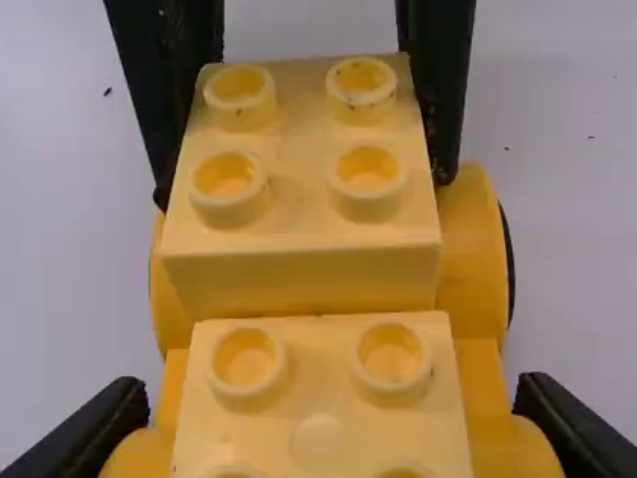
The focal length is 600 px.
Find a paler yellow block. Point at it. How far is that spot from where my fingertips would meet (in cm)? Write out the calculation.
Where the fingertips would meet: at (339, 410), depth ≈ 9.5 cm
Paler yellow block: at (322, 439), depth ≈ 6.4 cm
Ahead = object depth - fingertip depth = 6.4 - 9.5 = -3.1 cm
Right of the fingertips ≈ -0.2 cm
Down from the fingertips ≈ -0.8 cm
Distance = √(ahead² + right² + down²) = √((-3.1)² + (-0.2)² + (-0.8)²) = 3.2 cm
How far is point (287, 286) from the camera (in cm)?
7.3
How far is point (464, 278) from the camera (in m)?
0.092
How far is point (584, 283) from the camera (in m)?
0.122
